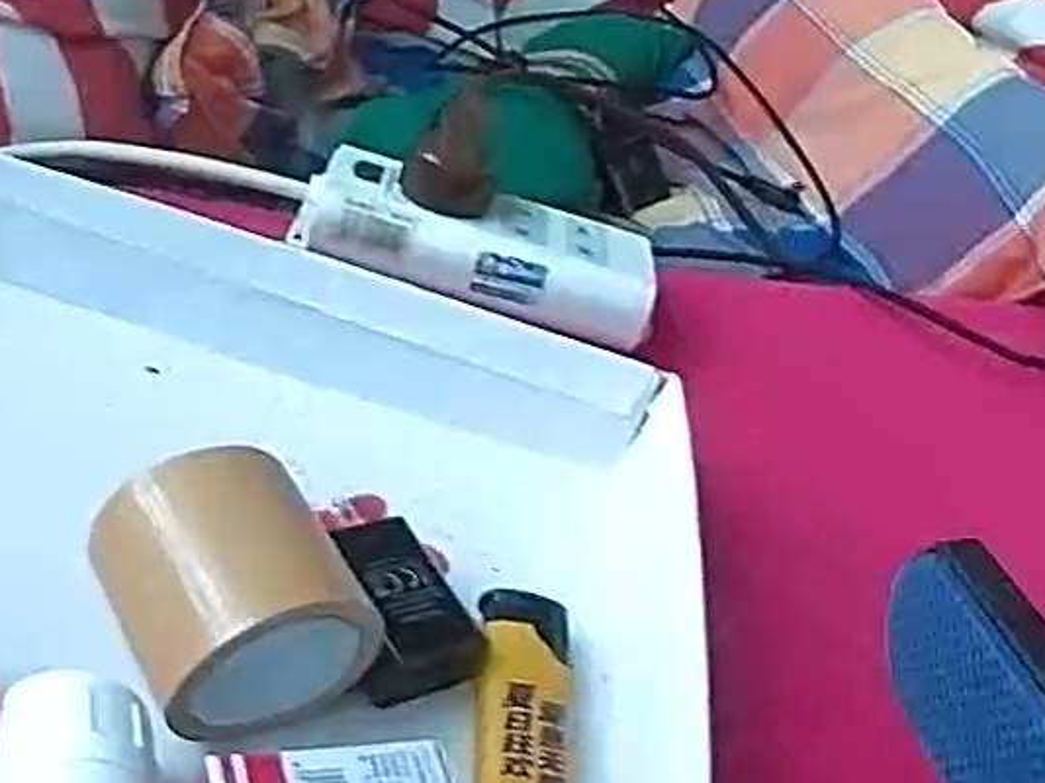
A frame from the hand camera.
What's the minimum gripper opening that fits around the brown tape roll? 5 centimeters
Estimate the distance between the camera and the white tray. 33 centimeters
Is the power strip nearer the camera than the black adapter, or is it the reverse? the black adapter
